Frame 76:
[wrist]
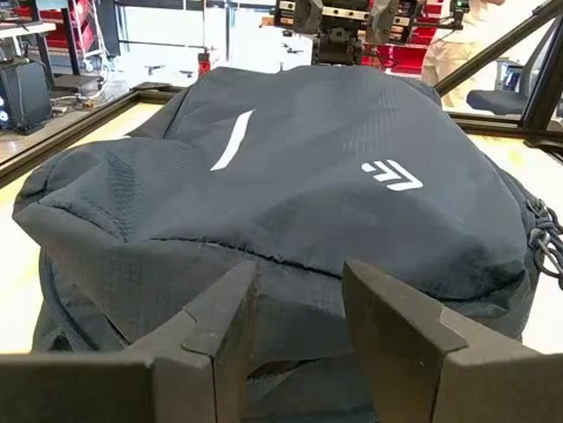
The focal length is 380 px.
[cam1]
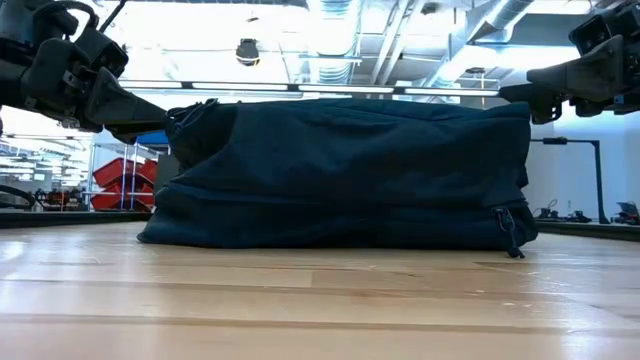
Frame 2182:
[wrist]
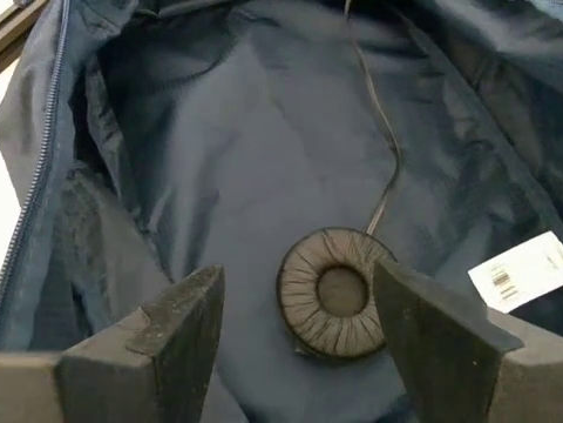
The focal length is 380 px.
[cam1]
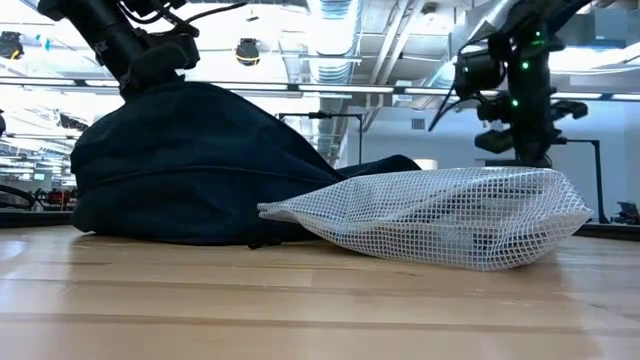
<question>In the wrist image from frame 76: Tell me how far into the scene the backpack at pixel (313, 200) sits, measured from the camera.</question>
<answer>6.2 inches</answer>
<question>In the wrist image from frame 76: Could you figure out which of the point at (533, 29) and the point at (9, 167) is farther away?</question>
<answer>the point at (533, 29)</answer>
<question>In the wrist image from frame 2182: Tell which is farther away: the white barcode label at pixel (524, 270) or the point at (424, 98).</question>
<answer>the point at (424, 98)</answer>
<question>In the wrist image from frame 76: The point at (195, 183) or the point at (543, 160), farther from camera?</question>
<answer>the point at (543, 160)</answer>
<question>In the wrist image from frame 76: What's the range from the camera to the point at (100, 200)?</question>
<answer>6.4 inches</answer>
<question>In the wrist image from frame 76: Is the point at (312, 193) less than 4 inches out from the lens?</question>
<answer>no</answer>
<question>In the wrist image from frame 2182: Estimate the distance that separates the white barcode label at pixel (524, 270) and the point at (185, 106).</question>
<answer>9.9 inches</answer>
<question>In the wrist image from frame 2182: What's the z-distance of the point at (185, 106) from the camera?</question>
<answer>10.8 inches</answer>
